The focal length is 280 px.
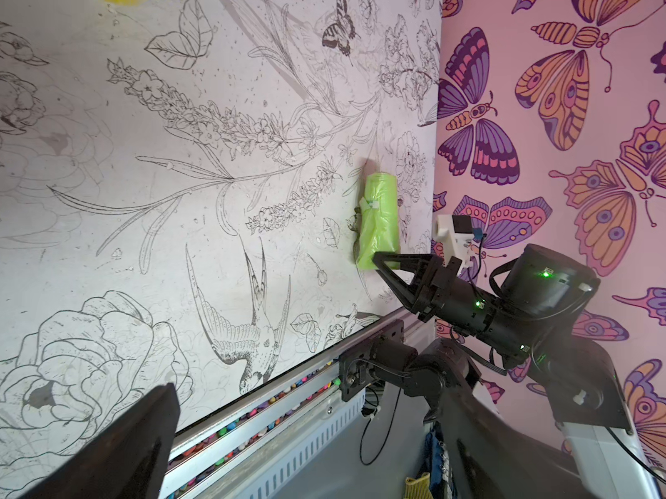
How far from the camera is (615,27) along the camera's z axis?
0.52 meters

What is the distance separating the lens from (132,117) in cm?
19.4

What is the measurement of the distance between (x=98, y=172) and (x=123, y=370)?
0.14 m

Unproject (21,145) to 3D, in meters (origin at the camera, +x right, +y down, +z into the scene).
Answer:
(-0.186, -0.058, 0.151)

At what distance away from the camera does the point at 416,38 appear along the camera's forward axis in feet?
1.80

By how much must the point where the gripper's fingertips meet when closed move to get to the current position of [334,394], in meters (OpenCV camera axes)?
(0.007, 0.152, 0.323)

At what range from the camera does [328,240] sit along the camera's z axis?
0.38 meters

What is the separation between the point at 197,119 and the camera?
232mm

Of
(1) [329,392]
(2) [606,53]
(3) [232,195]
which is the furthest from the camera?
(2) [606,53]

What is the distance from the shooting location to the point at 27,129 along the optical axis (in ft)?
0.50

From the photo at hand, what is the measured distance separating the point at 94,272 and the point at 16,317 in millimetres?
45

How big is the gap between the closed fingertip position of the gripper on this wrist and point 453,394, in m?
0.05

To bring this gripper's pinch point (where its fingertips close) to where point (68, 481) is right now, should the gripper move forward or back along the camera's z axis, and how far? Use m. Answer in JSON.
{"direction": "back", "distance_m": 0.043}

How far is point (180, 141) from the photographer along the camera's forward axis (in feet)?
0.73

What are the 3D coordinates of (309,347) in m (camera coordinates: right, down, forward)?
(-0.034, 0.121, 0.373)

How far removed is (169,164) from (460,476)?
0.825 feet

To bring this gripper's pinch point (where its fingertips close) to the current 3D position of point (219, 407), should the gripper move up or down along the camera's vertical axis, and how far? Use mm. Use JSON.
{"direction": "down", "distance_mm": 98}

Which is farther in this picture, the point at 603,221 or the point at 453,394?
the point at 603,221

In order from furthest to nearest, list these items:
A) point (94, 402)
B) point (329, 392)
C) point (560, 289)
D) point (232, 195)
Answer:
point (329, 392) > point (560, 289) > point (232, 195) > point (94, 402)

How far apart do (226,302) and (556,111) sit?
2.240 feet

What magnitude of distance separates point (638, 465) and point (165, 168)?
50.7 cm

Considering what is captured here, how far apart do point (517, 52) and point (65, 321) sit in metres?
0.82

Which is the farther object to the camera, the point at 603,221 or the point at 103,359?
the point at 603,221

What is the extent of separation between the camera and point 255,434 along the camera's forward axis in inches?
12.44

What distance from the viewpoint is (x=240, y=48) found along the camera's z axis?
0.26 metres

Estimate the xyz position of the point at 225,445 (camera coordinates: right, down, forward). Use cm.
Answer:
(-11.0, 18.7, 28.0)

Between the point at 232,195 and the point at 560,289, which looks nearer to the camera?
the point at 232,195
